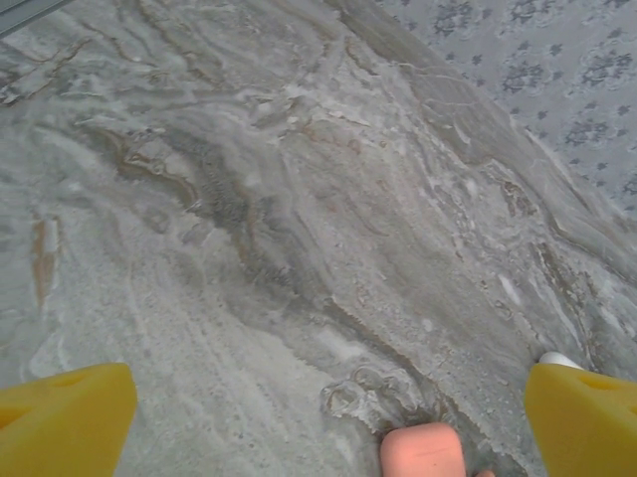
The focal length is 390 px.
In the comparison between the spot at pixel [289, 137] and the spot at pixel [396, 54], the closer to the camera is the spot at pixel [289, 137].
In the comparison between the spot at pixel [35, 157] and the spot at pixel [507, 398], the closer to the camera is the spot at pixel [35, 157].
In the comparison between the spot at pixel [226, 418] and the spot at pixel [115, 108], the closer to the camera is the spot at pixel [226, 418].
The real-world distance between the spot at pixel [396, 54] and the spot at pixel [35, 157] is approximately 37.0 centimeters.
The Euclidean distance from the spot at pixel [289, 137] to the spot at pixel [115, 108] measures 12.7 centimeters.
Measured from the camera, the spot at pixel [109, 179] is 24.1 centimeters away.
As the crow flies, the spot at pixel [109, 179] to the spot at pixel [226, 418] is 16.1 centimeters.
